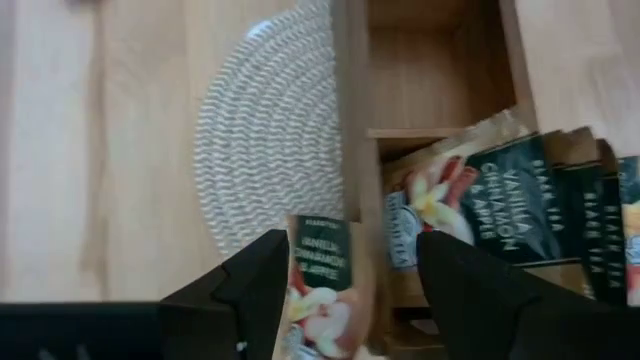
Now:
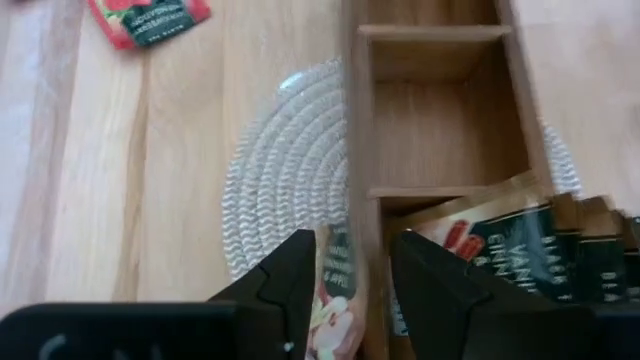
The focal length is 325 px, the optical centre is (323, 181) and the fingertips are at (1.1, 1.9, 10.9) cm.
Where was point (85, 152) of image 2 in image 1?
[36, 108]
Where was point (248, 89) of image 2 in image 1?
[214, 38]
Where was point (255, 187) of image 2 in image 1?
[228, 139]
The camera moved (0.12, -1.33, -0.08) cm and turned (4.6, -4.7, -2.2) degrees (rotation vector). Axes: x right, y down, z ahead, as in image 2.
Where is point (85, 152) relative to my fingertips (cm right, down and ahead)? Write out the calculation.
In image 1: (36, 108)
Lens distortion: small
Corrected for the turn = (36, 108) rotated by (-4.6, 4.7, 2.2) degrees = (86, 129)
Shift in y = 129 - 152 = -23 px
Pixels from centre = 129 - 181 = -52 px
Depth = (focal length · move down - pixels from centre · move ahead) / shift = (325 · (-1.33) - (-52) · (-0.08)) / (-23) = (-432.25 - 4.16) / (-23) = -436.41 / (-23) = 19.0 cm
Right of the camera ≈ -14.1 cm
Down from the camera ≈ -1.7 cm
Offset = (right, down, depth) - fingertips = (-14.1, -1.7, 19.0) - (1.1, 1.9, 10.9) = (-15.2, -3.6, 8.1) cm
Between the fingers? no
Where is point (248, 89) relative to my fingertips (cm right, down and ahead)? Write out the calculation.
In image 1: (214, 38)
Lens distortion: small
Corrected for the turn = (214, 38) rotated by (-4.6, 4.7, 2.2) degrees = (251, 68)
Shift in y = 68 - 89 = -21 px
Pixels from centre = 68 - 181 = -113 px
Depth = (focal length · move down - pixels from centre · move ahead) / shift = (325 · (-1.33) - (-113) · (-0.08)) / (-21) = (-432.25 - 9.04) / (-21) = -441.29 / (-21) = 21.0 cm
Right of the camera = (x - centre x) · depth / focal length = (248 - 323) · 21.0 / 325 = -4.8 cm
Down from the camera = (y - centre y) · depth / focal length = (89 - 181) · 21.0 / 325 = -5.9 cm
Offset = (right, down, depth) - fingertips = (-4.8, -5.9, 21.0) - (1.1, 1.9, 10.9) = (-5.9, -7.8, 10.1) cm
Between the fingers? no
